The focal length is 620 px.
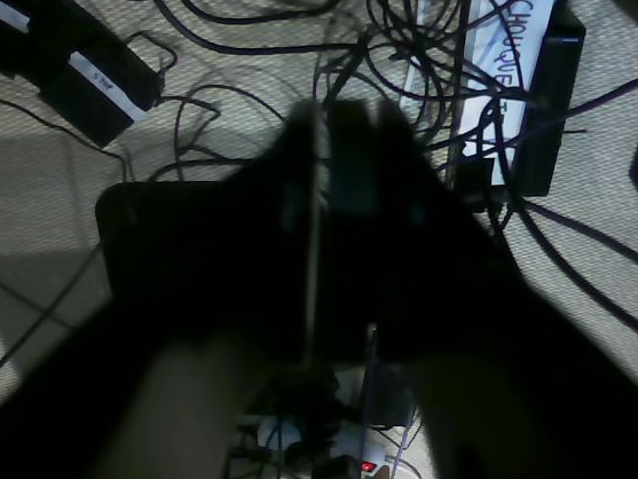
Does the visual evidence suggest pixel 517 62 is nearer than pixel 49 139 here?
Yes

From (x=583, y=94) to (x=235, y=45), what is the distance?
15.43 inches

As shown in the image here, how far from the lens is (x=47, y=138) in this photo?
76.5cm

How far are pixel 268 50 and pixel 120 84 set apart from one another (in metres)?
0.164

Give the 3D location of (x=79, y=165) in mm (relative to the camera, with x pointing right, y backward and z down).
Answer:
(-297, -784, -94)

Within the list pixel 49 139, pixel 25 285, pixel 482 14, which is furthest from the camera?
pixel 25 285

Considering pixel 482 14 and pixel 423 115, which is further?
pixel 423 115

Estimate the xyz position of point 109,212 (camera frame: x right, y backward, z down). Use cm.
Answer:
(-26.2, -79.4, -3.6)

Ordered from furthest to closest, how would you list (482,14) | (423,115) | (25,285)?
(25,285), (423,115), (482,14)

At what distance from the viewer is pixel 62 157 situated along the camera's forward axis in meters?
0.779

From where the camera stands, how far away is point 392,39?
63.3 centimetres

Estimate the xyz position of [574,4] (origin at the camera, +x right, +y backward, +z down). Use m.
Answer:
(0.264, -0.611, -0.243)

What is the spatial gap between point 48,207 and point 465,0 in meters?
0.584

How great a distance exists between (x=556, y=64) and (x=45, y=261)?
705 mm

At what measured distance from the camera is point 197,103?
726 millimetres

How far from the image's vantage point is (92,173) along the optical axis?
0.790 meters

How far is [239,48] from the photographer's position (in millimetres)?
678

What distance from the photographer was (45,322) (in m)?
0.964

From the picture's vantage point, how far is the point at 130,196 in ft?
2.562

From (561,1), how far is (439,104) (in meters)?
0.160

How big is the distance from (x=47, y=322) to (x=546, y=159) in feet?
2.455

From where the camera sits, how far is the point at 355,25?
644 mm
